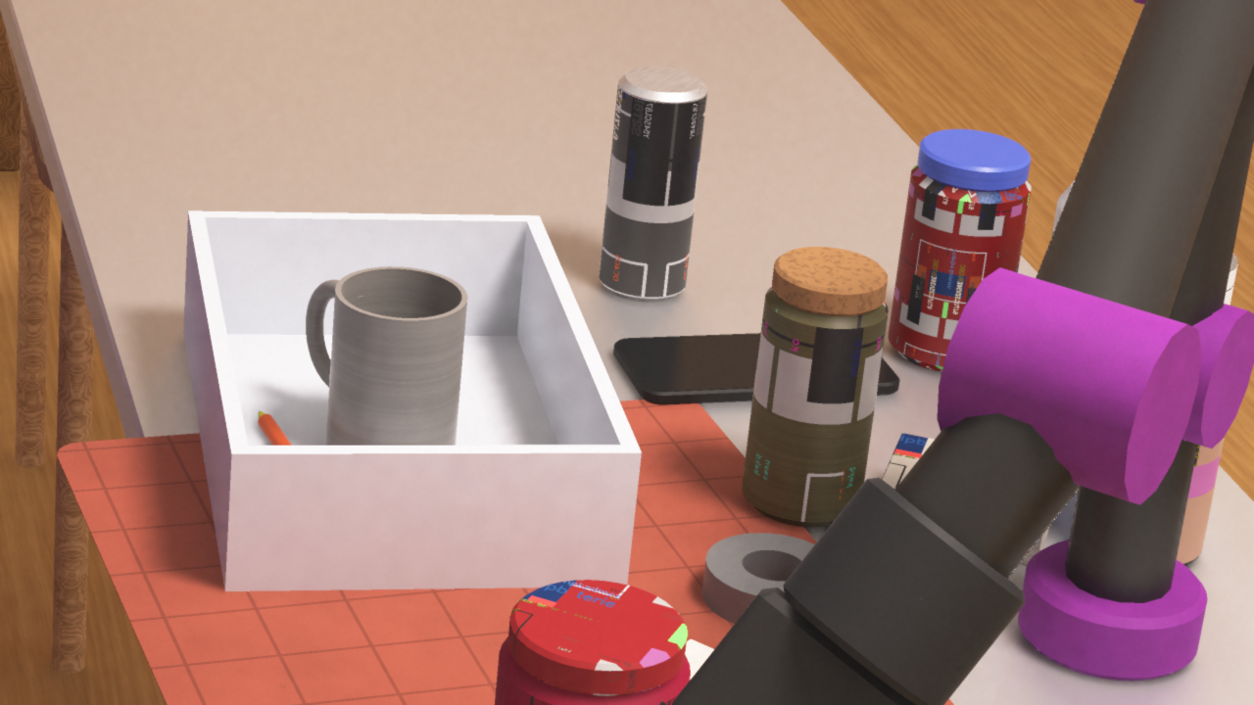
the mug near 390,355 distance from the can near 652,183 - 1.0 ft
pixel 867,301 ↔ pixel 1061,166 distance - 8.0 ft
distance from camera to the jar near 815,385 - 5.3 ft
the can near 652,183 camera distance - 6.2 ft
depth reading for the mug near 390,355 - 5.4 ft
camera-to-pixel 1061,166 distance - 13.2 ft
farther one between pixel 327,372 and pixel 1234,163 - Pixel 327,372
